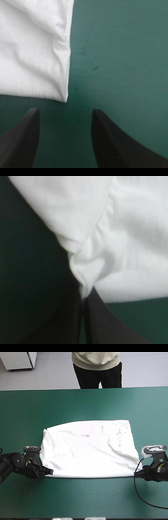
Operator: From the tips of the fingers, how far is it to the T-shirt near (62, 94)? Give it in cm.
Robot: Around 5.9 cm.
